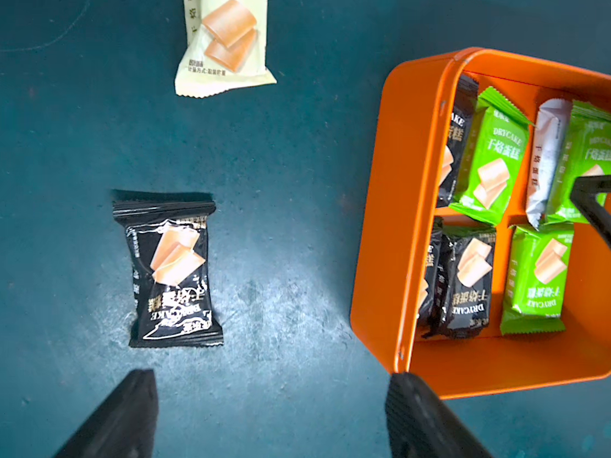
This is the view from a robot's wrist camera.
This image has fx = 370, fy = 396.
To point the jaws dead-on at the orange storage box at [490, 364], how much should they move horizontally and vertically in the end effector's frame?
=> right by 0.145 m; down by 0.123 m
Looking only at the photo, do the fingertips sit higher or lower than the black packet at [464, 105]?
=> lower
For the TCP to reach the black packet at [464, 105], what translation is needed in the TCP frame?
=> right by 0.121 m; up by 0.026 m; forward by 0.170 m
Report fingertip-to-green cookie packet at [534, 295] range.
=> about 0.264 m
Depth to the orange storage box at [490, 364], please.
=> about 0.248 m
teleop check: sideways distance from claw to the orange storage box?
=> right by 0.145 m
